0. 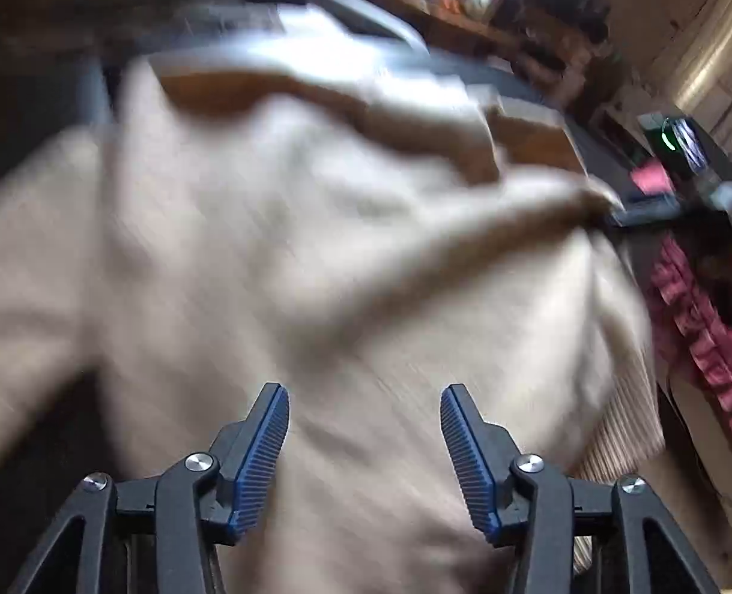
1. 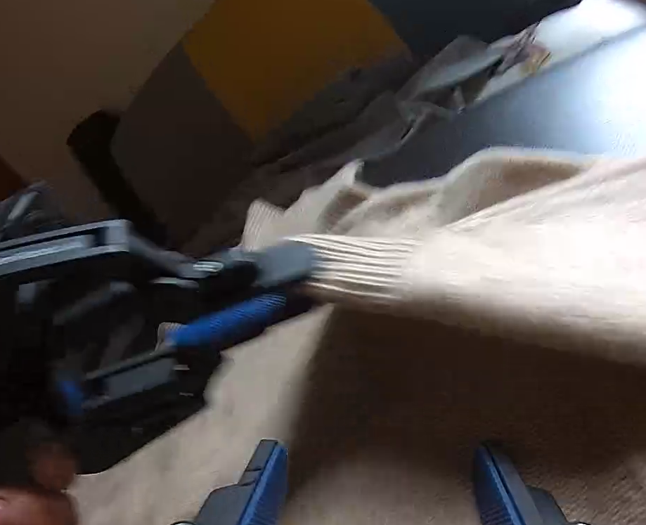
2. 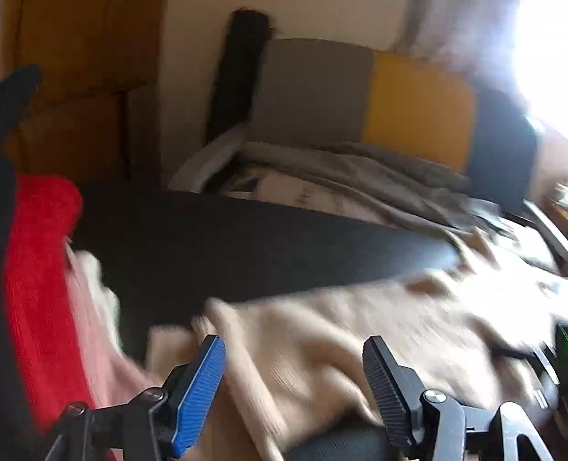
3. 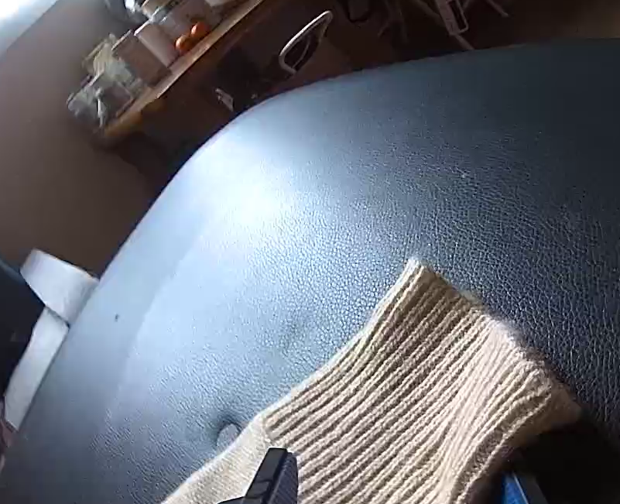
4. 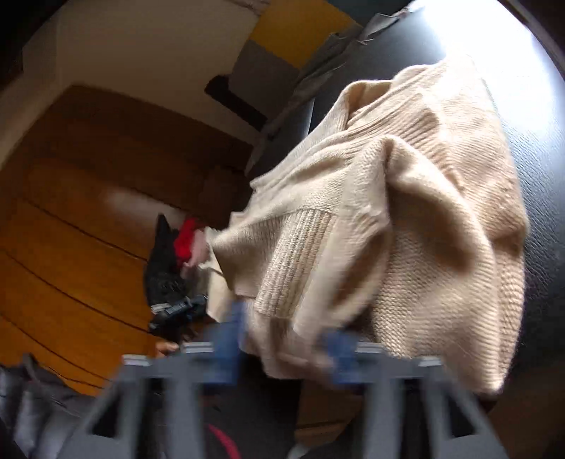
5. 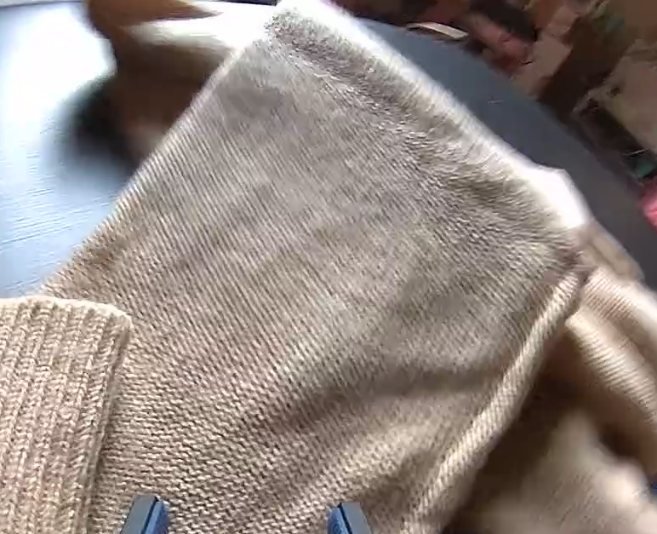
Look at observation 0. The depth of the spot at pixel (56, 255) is 15.3 centimetres.
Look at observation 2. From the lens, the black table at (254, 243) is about 36.9 centimetres away.
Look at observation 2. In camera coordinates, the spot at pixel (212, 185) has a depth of 68.4 centimetres.
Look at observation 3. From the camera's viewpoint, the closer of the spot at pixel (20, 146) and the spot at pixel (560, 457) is the spot at pixel (560, 457).
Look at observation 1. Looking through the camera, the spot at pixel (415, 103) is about 65.0 centimetres away.
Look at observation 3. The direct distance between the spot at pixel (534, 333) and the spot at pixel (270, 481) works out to 12.9 centimetres.
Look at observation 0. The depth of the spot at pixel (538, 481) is 6.7 centimetres.
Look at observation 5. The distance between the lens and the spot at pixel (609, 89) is 223.8 centimetres.
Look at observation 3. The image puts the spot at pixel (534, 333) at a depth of 17.7 centimetres.
